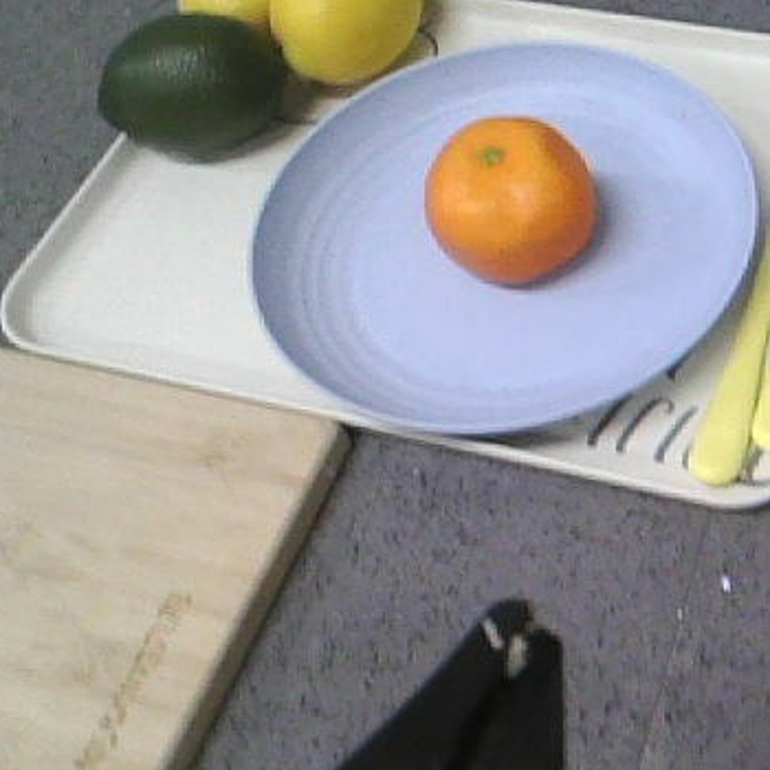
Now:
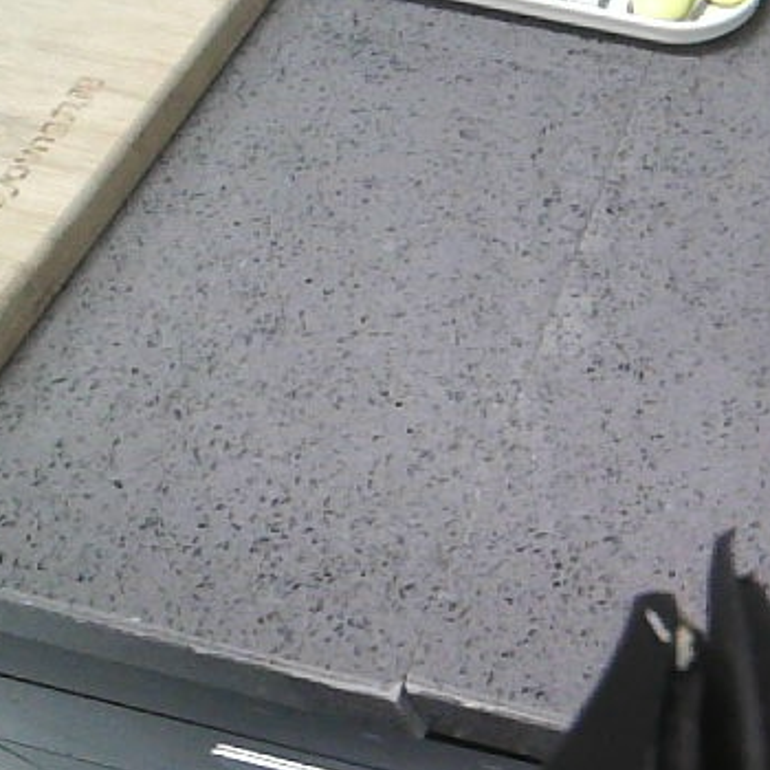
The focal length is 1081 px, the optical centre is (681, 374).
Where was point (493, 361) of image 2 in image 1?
out of view
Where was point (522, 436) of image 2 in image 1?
out of view
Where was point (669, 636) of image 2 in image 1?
on the gripper
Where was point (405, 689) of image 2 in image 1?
out of view
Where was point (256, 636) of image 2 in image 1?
out of view
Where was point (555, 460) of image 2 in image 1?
out of view
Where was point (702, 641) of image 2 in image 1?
on the gripper
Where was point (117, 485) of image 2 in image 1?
out of view
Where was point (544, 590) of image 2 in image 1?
out of view
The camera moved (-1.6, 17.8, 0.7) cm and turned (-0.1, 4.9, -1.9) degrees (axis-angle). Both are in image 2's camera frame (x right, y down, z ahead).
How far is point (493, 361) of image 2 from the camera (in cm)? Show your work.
Match in image 1: out of view, so can't triangulate
Estimated depth ≈ 34.1 cm
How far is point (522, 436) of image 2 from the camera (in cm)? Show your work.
Match in image 1: out of view, so can't triangulate
Estimated depth ≈ 32.6 cm
